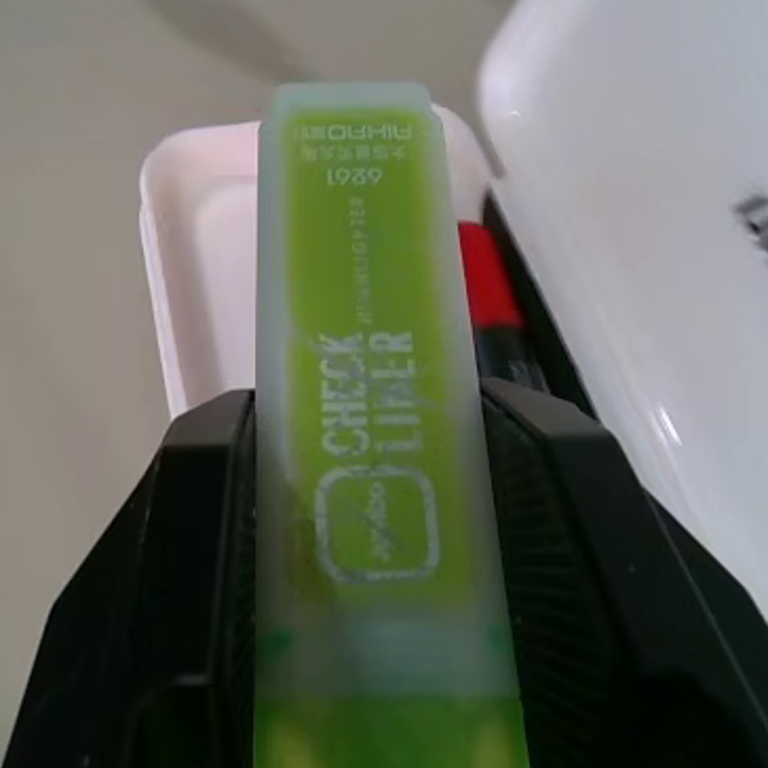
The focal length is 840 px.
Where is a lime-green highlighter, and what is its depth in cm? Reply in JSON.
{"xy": [387, 712], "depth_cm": 7.4}
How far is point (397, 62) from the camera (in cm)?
24.9
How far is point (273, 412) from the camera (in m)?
0.089
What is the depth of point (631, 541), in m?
0.066
